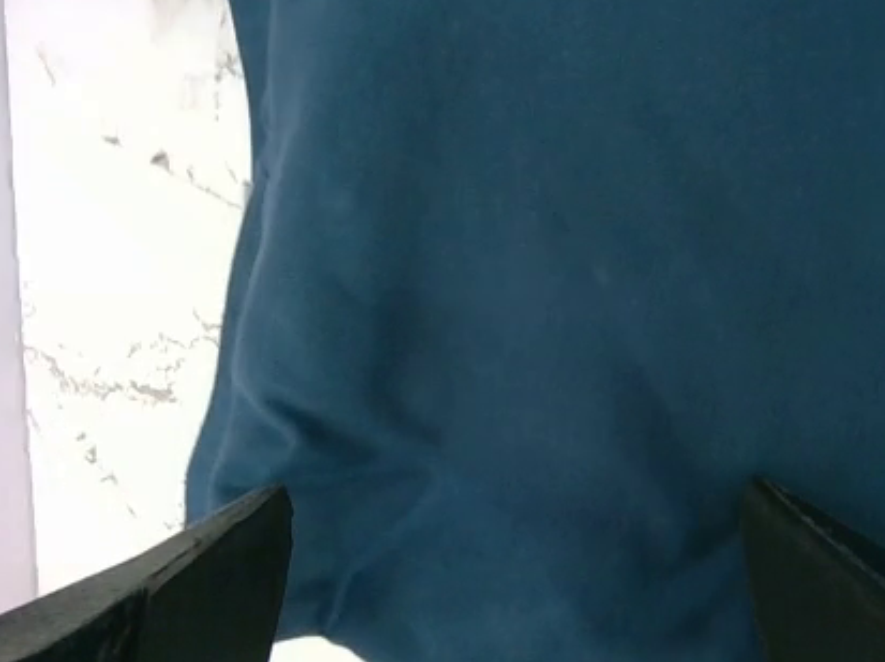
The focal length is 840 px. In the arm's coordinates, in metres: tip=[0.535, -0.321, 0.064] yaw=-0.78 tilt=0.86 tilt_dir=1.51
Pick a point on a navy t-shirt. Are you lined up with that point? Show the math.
Navy t-shirt: at (669, 189)
Going straight down, the gripper lands at: (564, 474)
Offset right in the picture ≈ 0.018 m
Offset up in the picture ≈ 0.053 m
Picture right, in the arm's axes = (cos(yaw), sin(yaw)) = (cos(-0.78), sin(-0.78)) = (0.711, -0.703)
Picture up, in the arm's axes = (-sin(yaw), cos(yaw)) = (0.703, 0.711)
Move = offset right × picture right + offset up × picture up = 0.018 × (0.711, -0.703) + 0.053 × (0.703, 0.711) = (0.050, 0.025) m
Target = tip + move = (0.535, -0.321) + (0.050, 0.025) = (0.585, -0.296) m
Distance to move = √(0.050² + 0.025²) = 0.056 m
Lined up (within 0.02 m)? 0.056 ≥ 0.02, so no
